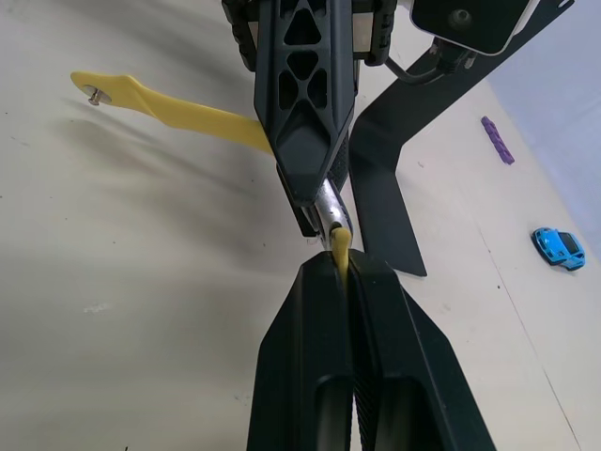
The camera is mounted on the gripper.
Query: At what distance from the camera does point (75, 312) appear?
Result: 4.8 inches
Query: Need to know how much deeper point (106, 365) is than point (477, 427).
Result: 2.5 inches
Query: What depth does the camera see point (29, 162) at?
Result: 5.4 inches
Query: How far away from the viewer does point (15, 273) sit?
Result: 4.6 inches
